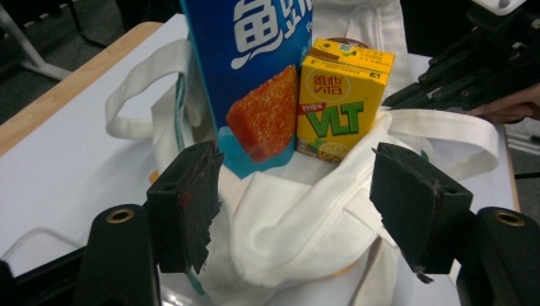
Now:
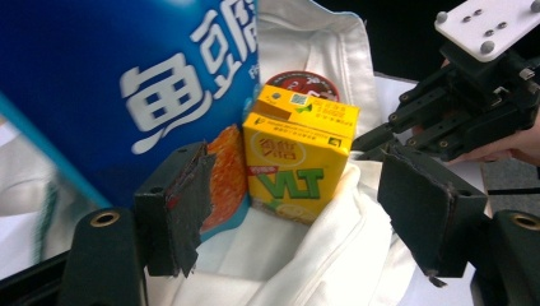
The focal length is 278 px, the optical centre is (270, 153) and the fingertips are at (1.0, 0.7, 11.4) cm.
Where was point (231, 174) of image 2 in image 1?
[287, 108]
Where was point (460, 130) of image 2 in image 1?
[481, 81]
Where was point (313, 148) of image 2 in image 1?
[358, 81]
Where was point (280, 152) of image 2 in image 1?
[329, 87]
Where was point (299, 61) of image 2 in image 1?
[340, 32]
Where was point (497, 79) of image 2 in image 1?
[515, 34]
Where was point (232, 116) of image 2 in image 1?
[293, 57]
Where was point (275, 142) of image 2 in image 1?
[326, 77]
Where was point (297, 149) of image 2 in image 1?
[344, 83]
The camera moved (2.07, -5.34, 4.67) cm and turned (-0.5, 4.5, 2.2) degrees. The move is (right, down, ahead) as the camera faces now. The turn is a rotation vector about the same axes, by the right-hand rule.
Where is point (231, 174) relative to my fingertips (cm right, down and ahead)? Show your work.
Match in image 1: (287, 108)
Lens distortion: small
Corrected for the turn = (287, 108) rotated by (0.5, -4.5, -2.2) degrees = (263, 105)
Disparity in y = 105 - 174 = -69 px
Pixels from centre = 105 - 153 = -48 px
Depth = (focal length * move down - pixels from centre * move ahead) / disparity = (278 * (-5.34) - (-48) * 4.67) / (-69) = (-1484.52 - (-224.16)) / (-69) = -1260.36 / (-69) = 18.3 cm
Right of the camera = (x - centre x) * depth / focal length = (231 - 270) * 18.3 / 278 = -2.6 cm
Down from the camera = (y - centre y) * depth / focal length = (174 - 153) * 18.3 / 278 = 1.4 cm
From the fingertips = (right, down, depth) - fingertips = (-2.6, 1.4, 18.3) - (1.0, 0.7, 11.4) = (-3.6, 0.7, 6.9) cm
Is that point where the fingertips would close? no
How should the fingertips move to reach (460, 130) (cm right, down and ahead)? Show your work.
Match in image 1: (481, 81)
Lens distortion: small
Corrected for the turn = (481, 81) rotated by (0.5, -4.5, -2.2) degrees = (446, 75)
Disparity in y = 75 - 130 = -55 px
Pixels from centre = 75 - 153 = -78 px
Depth = (focal length * move down - pixels from centre * move ahead) / disparity = (278 * (-5.34) - (-78) * 4.67) / (-55) = (-1484.52 - (-364.26)) / (-55) = -1120.26 / (-55) = 20.4 cm
Right of the camera: about 14.1 cm
Down from the camera: about -1.7 cm
From the fingertips = (right, down, depth) - fingertips = (14.1, -1.7, 20.4) - (1.0, 0.7, 11.4) = (13.1, -2.4, 9.0) cm
Is that point where the fingertips would close? no
